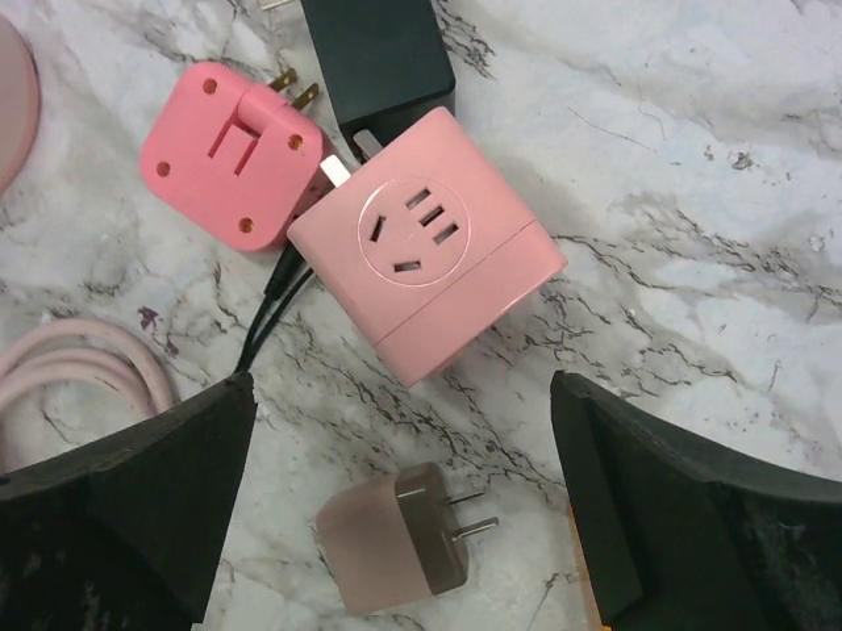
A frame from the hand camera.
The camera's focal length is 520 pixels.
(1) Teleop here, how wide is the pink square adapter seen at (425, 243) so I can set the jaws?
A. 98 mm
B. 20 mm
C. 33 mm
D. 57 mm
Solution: D.
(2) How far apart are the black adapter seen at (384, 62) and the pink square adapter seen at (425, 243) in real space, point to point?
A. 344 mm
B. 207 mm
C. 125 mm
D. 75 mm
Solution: D.
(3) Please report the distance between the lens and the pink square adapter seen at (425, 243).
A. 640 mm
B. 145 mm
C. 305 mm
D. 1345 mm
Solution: B.
